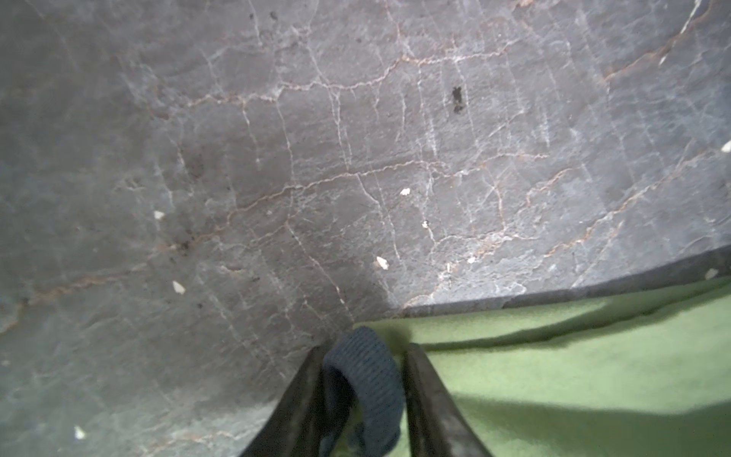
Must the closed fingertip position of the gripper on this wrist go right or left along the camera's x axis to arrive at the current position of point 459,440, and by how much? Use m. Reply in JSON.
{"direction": "right", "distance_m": 0.022}

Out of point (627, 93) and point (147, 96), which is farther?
point (627, 93)

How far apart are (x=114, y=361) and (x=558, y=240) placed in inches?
6.87

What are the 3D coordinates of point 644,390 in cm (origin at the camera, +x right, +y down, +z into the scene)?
(11.8, 6.7, 10.7)

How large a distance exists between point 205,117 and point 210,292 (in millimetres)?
58

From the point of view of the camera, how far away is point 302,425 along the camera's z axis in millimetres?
63

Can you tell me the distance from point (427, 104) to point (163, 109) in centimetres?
9.5

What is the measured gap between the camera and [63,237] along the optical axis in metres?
0.09

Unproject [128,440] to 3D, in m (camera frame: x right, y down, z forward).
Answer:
(-0.085, 0.073, 0.091)

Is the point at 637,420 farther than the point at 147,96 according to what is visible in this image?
Yes

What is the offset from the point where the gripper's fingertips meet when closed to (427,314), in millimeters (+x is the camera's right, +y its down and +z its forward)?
(26, -16, 8)

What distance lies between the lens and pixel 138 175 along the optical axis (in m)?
0.09

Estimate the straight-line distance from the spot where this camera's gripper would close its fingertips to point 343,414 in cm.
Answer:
1.5

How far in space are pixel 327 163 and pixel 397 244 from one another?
0.04 m

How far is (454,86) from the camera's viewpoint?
10.0 centimetres

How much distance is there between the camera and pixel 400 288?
0.10 m

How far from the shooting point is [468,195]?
0.10 meters

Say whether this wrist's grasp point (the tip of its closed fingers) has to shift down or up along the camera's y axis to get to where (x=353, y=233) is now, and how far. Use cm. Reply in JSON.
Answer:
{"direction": "up", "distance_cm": 4.6}

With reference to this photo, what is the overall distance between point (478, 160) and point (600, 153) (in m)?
0.06

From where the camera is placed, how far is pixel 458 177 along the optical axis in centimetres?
10.1

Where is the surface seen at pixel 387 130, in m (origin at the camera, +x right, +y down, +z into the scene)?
(0.008, -0.032, 0.097)

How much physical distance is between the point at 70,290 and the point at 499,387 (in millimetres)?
159

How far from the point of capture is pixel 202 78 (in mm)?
89

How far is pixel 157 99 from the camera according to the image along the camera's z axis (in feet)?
0.29
